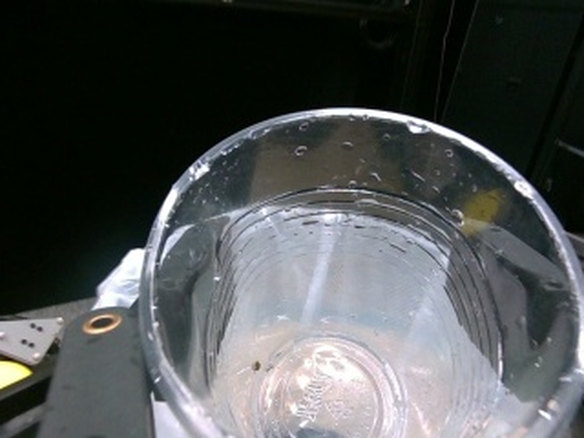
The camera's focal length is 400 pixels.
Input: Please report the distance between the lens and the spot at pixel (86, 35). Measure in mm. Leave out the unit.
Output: 852
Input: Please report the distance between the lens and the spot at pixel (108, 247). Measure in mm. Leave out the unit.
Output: 1046
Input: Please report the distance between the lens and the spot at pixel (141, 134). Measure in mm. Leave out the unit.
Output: 999
